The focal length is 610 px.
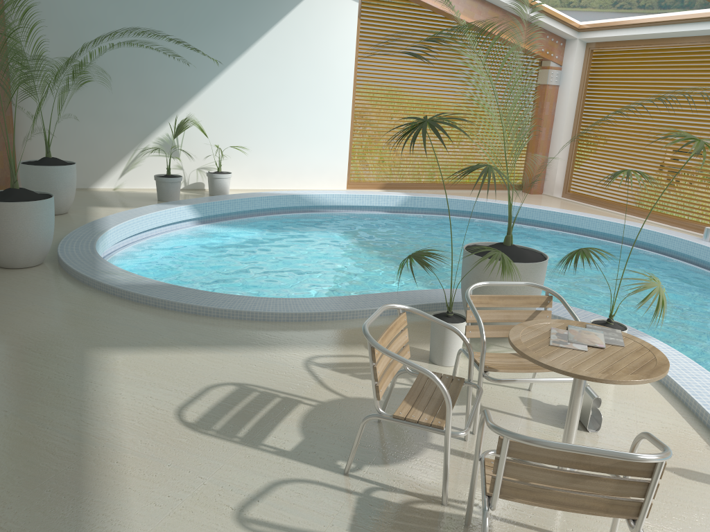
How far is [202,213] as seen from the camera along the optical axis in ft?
29.4

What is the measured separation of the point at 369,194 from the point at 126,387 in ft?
24.9

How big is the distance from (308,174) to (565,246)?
15.1ft

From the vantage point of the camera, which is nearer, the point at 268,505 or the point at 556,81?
the point at 268,505

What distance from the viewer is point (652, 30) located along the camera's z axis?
10.2m

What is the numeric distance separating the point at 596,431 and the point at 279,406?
5.98 ft

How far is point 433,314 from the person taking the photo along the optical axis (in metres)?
4.31

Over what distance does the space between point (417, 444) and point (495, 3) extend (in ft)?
32.8

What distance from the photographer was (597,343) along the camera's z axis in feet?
9.39

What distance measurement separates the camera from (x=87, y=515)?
256cm

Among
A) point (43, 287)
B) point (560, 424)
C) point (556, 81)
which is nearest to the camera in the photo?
point (560, 424)

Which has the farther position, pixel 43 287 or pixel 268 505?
pixel 43 287

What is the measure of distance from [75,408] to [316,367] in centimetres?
146

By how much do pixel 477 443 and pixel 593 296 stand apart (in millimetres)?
4978

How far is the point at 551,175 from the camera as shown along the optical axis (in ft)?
41.3

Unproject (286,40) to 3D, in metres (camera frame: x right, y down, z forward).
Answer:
(-1.16, -3.78, 10.31)

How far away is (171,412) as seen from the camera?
3.40 m

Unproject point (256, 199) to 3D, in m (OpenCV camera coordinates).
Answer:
(-1.57, -1.06, 9.76)

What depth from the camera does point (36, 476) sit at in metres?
2.78

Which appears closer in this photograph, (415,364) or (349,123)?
(415,364)

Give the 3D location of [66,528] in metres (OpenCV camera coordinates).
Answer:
(-1.16, 1.06, 2.48)

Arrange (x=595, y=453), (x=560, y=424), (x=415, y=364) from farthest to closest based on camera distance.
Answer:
(x=560, y=424) > (x=415, y=364) > (x=595, y=453)

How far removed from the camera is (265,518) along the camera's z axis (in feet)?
8.60
